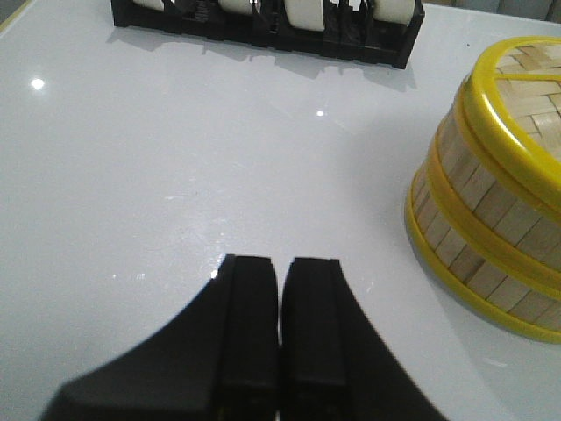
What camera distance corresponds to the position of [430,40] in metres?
0.672

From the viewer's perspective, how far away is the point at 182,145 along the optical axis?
0.443 meters

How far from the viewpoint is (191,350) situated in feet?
0.248

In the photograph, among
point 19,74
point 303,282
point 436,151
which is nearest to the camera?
point 303,282

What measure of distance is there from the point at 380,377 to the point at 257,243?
11.84 inches

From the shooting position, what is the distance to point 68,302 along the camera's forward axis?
0.316 meters

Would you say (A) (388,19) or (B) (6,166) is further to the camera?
(A) (388,19)

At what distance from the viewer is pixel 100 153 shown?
419 mm

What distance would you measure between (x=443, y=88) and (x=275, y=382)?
1.908ft

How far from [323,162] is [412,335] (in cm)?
19.4

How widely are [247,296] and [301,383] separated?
28mm

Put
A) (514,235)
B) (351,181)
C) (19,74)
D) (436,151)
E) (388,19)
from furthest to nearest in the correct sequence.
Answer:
(388,19)
(19,74)
(351,181)
(436,151)
(514,235)

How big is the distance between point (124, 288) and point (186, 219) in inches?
3.12

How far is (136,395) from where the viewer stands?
64mm

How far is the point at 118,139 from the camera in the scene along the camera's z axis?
43.6cm

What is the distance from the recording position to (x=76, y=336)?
30.0 cm

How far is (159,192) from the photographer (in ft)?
1.300

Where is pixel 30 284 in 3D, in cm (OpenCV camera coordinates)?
(-18.6, 6.9, 32.1)

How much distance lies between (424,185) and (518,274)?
0.349 feet

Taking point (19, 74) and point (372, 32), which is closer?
point (19, 74)

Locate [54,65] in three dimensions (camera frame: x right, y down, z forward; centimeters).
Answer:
(-26.4, -14.7, 50.6)

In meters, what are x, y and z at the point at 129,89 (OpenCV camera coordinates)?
(-0.173, -0.116, 0.493)

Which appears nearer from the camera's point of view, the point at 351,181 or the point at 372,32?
the point at 351,181
